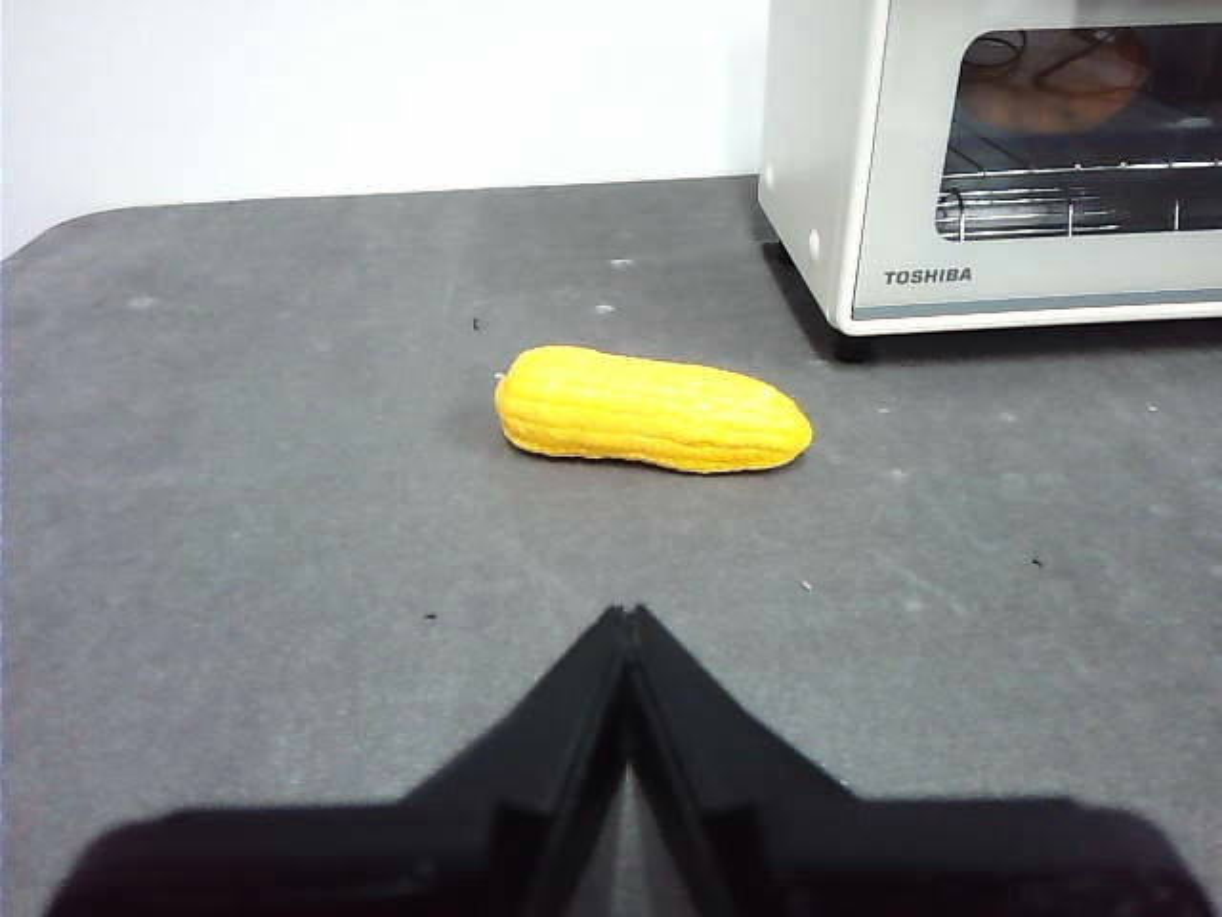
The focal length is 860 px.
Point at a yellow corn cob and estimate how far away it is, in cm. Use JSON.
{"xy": [583, 402], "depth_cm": 35.6}
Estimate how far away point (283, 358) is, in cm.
47.0
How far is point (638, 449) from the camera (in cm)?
36.0
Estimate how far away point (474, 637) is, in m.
0.292
